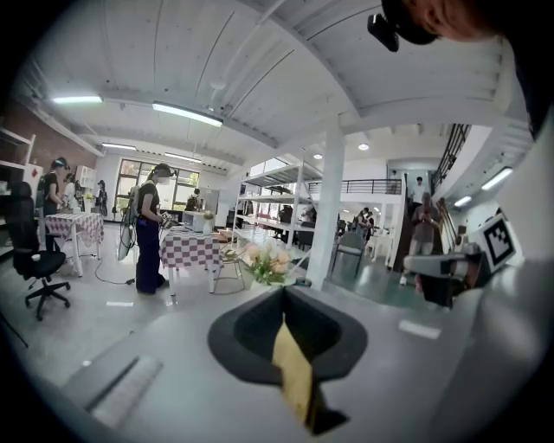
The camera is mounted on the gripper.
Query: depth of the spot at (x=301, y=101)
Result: The spot at (x=301, y=101) sits about 1.54 m away.
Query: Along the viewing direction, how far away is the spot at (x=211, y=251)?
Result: I'd estimate 1.45 m.
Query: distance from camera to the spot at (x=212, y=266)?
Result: 1.47 m, roughly.
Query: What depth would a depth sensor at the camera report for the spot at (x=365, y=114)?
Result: It's roughly 1.33 m from the lens.
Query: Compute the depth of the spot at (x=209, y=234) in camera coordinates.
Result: Close to 1.61 m.
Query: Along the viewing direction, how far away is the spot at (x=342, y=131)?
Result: Somewhere near 1.72 m.
